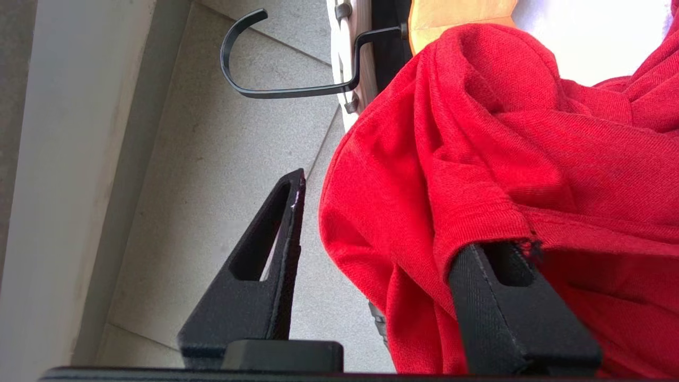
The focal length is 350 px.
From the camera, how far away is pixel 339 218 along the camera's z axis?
0.428ft

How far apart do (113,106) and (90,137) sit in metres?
0.045

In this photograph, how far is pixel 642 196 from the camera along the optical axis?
0.101m

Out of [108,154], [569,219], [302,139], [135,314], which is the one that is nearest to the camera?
[569,219]

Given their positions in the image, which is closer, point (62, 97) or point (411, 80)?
point (411, 80)

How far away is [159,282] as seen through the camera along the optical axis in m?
0.604

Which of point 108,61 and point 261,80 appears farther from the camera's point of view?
point 261,80

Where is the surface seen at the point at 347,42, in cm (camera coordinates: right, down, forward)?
(0.5, -7.0, 15.7)

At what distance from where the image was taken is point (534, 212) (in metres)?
0.096

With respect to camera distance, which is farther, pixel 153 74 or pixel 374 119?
pixel 153 74

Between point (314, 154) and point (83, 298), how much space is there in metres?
0.419

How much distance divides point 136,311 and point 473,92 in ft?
2.310

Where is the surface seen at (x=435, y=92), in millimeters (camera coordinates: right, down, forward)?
(33, -35, 116)

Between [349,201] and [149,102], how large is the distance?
0.448 metres

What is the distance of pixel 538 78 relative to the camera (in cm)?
11.9

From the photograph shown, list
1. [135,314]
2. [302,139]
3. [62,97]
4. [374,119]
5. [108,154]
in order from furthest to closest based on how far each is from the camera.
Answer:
[135,314] > [302,139] > [108,154] > [62,97] > [374,119]

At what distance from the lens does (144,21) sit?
0.385 meters

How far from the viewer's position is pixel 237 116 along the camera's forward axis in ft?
1.647

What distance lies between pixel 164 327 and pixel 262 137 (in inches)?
16.29

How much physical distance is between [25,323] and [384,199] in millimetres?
514

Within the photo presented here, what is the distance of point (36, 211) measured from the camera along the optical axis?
1.136 feet

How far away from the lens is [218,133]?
0.512 m

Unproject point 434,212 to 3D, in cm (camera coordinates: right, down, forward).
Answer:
(2.9, 0.5, 10.3)
